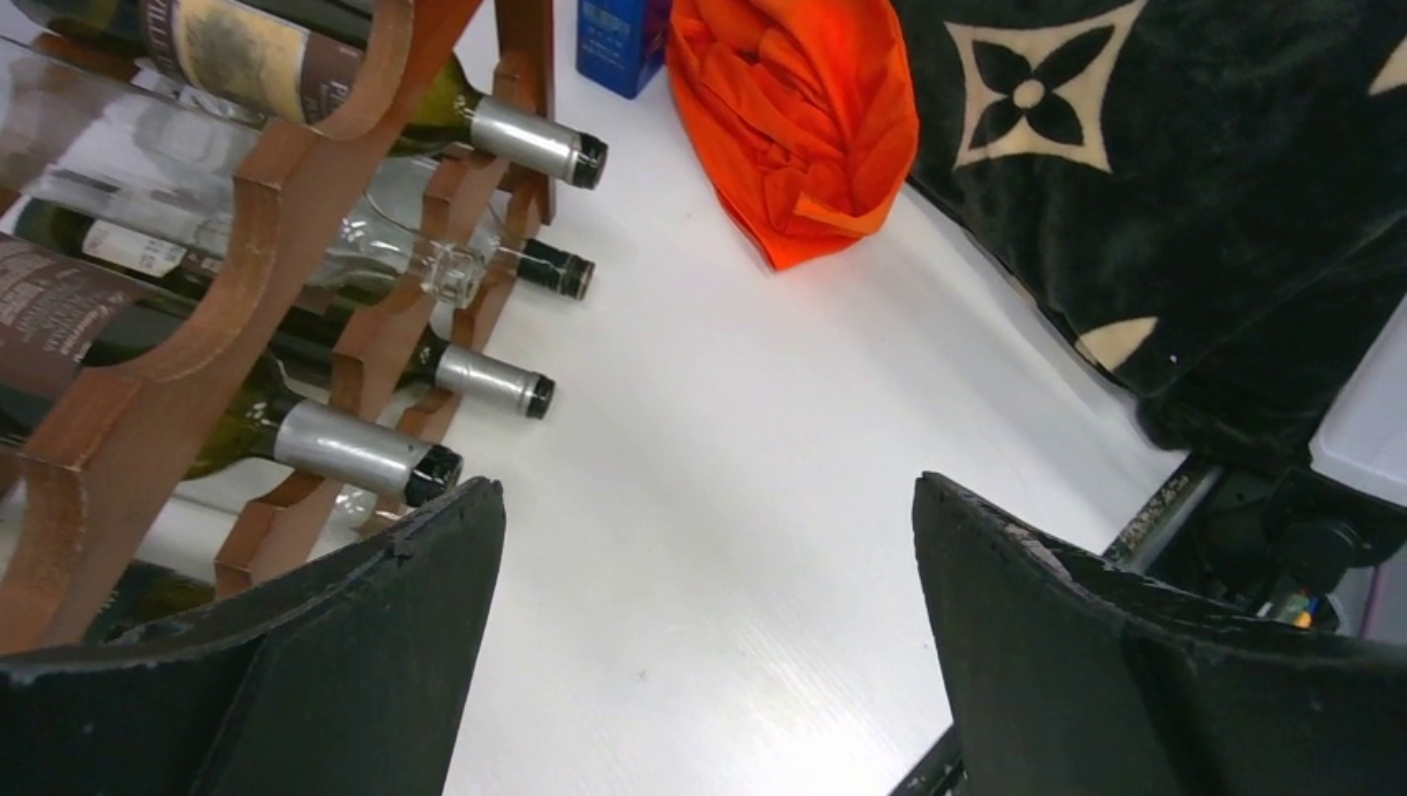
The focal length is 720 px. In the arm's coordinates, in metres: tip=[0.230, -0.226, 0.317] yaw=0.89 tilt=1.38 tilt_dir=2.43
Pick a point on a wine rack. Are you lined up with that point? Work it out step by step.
Wine rack: at (105, 456)
Going straight down, the gripper lands at: (621, 675)
Offset right in the image ≈ -0.147 m
Offset up in the image ≈ 0.020 m
Image right, in the arm's axes = (cos(yaw), sin(yaw)) = (cos(0.89), sin(0.89)) = (0.629, 0.777)
Image up, in the arm's axes = (-sin(yaw), cos(yaw)) = (-0.777, 0.629)
Move = offset right × image right + offset up × image up = -0.147 × (0.629, 0.777) + 0.020 × (-0.777, 0.629) = (-0.108, -0.102) m
New position = tip + move = (0.230, -0.226) + (-0.108, -0.102) = (0.122, -0.328) m
Length of the move = √((-0.108)² + (-0.102)²) = 0.149 m
Lined up (within 0.02 m)? 0.149 ≥ 0.02, so no
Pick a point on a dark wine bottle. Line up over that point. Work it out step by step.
Dark wine bottle: at (70, 232)
Going straight down, the gripper lands at: (621, 675)
Offset right in the image ≈ -0.301 m
Offset up in the image ≈ 0.197 m
Image right, in the arm's axes = (cos(yaw), sin(yaw)) = (cos(0.89), sin(0.89)) = (0.629, 0.777)
Image up, in the arm's axes = (-sin(yaw), cos(yaw)) = (-0.777, 0.629)
Move = offset right × image right + offset up × image up = -0.301 × (0.629, 0.777) + 0.197 × (-0.777, 0.629) = (-0.342, -0.110) m
New position = tip + move = (0.230, -0.226) + (-0.342, -0.110) = (-0.112, -0.336) m
Length of the move = √((-0.342)² + (-0.110)²) = 0.359 m
Lined up before moving (within 0.02 m)? 0.359 ≥ 0.02, so no
